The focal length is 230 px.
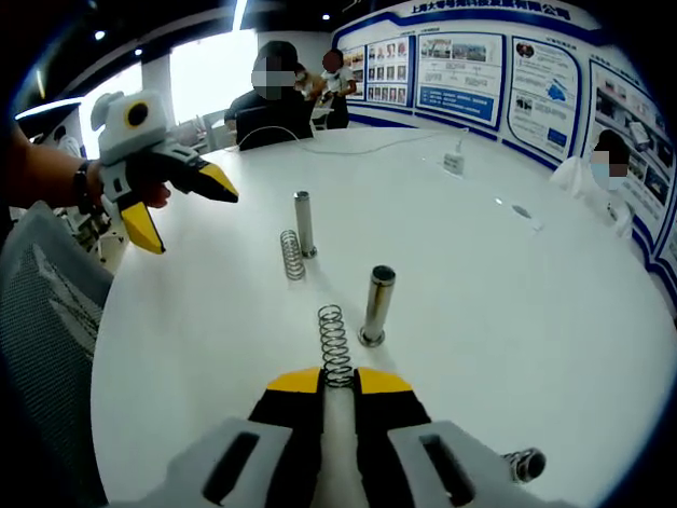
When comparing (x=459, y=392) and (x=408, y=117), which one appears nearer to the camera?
(x=459, y=392)

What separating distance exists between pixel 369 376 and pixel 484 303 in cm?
12.2

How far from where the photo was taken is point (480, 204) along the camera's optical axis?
29.6cm

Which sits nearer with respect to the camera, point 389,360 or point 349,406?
point 349,406

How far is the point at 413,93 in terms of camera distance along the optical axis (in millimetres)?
2244

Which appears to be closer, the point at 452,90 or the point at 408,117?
the point at 452,90

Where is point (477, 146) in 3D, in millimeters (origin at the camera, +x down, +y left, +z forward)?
(-458, -577, 744)

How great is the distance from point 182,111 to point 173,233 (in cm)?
458.0

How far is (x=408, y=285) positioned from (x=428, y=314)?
0.031 metres

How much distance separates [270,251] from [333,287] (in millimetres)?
75

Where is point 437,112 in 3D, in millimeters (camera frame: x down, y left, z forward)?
(-1656, -1137, 2087)

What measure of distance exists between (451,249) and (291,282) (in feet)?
0.513

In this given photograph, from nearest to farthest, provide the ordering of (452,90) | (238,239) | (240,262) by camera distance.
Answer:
(240,262) < (238,239) < (452,90)

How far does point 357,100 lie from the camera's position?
11.123 ft

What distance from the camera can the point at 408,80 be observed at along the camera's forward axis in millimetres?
2205

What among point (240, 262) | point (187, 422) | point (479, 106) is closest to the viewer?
point (187, 422)

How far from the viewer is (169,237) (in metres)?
0.233

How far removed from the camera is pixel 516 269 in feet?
0.607

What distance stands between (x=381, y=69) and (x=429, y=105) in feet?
3.755

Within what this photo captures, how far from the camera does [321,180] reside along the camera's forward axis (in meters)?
0.340

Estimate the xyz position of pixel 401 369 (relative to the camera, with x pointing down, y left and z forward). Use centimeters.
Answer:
(6.9, -3.8, 12.0)

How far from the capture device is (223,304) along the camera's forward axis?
157 mm

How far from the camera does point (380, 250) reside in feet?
0.676
